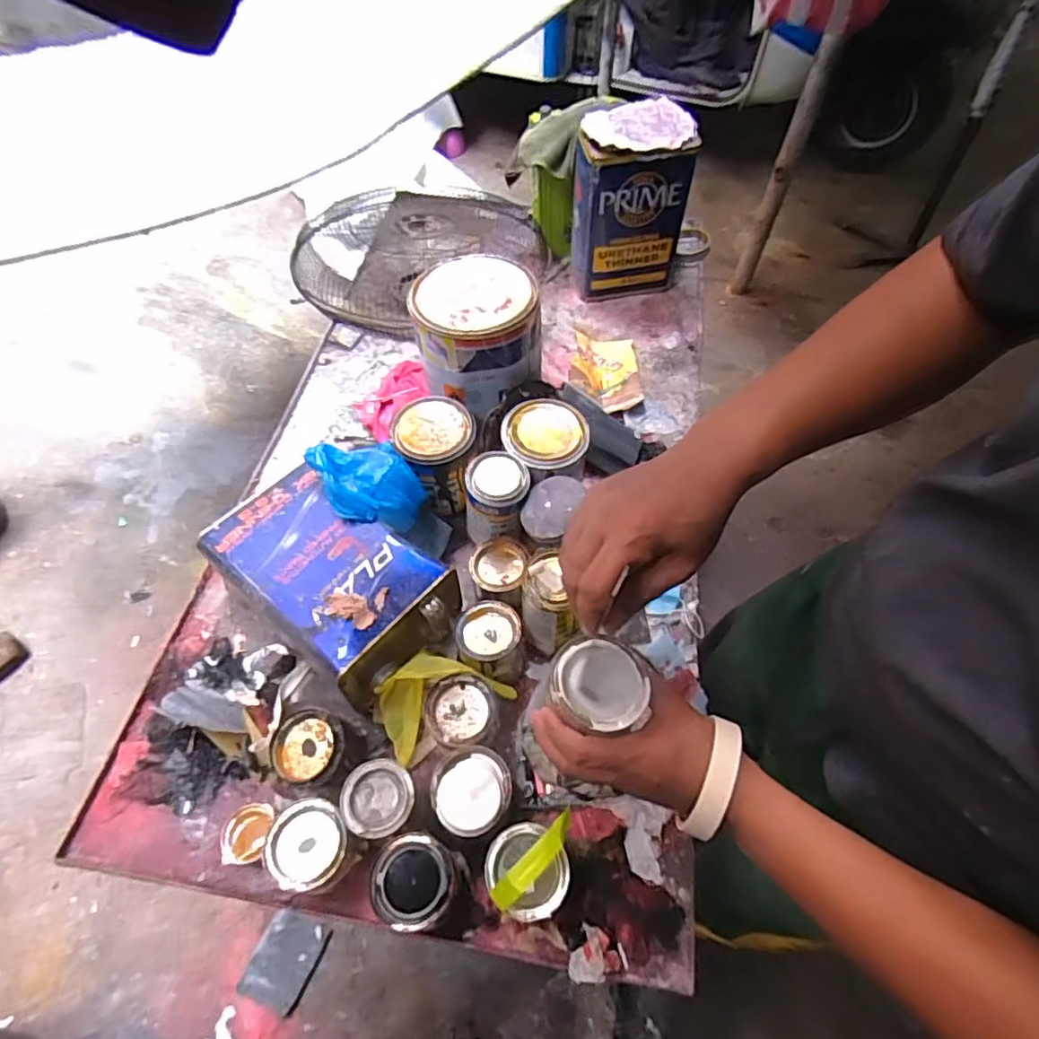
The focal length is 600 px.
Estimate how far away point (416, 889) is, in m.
0.51
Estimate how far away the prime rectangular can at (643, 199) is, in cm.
97.9
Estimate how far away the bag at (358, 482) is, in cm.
67.4
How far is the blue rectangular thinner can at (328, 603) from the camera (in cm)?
68.1
